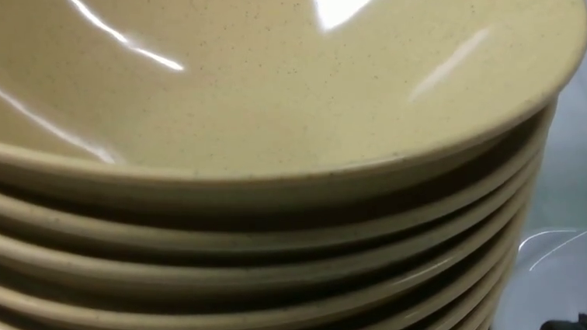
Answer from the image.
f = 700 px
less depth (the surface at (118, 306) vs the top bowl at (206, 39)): The surface at (118, 306).
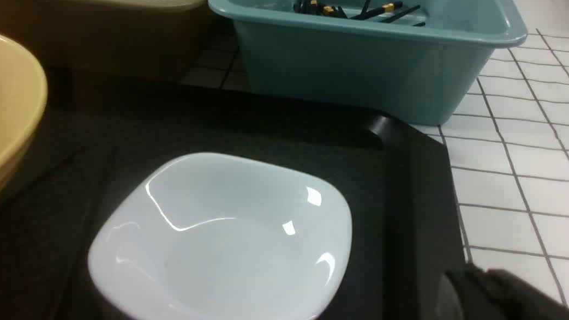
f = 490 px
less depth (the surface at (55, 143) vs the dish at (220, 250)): The dish at (220, 250).
